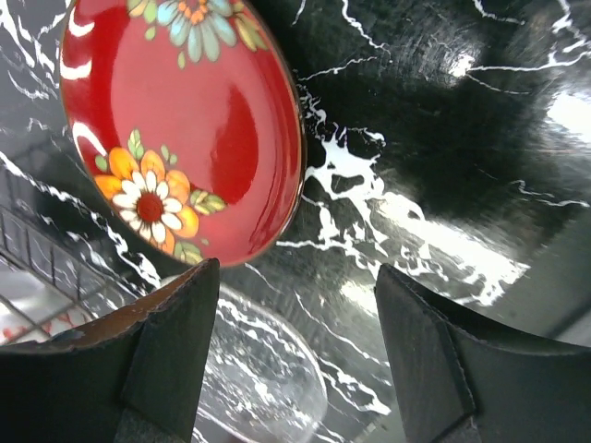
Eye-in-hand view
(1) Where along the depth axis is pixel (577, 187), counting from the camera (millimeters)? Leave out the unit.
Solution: 138
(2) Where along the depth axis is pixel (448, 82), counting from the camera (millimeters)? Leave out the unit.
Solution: 141
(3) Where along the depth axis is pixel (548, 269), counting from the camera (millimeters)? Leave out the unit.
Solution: 155
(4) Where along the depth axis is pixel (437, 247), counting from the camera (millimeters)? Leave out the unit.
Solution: 172
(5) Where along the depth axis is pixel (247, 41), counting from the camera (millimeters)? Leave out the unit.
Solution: 155
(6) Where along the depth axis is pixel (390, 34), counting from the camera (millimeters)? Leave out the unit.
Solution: 143
